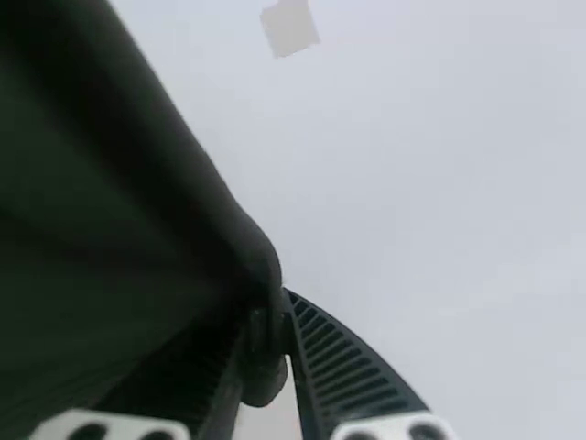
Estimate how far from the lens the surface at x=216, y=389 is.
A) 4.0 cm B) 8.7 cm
B)
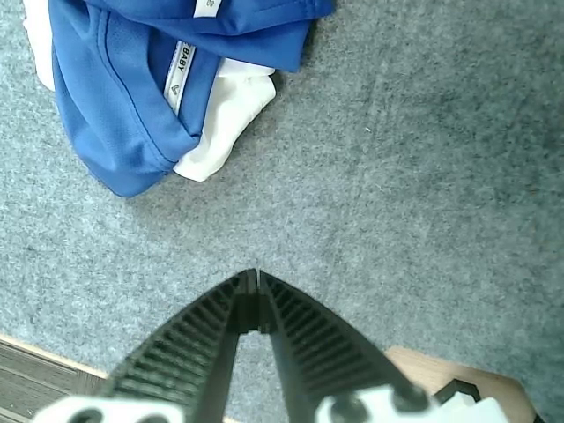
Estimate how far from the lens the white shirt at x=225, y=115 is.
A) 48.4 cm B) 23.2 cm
B)
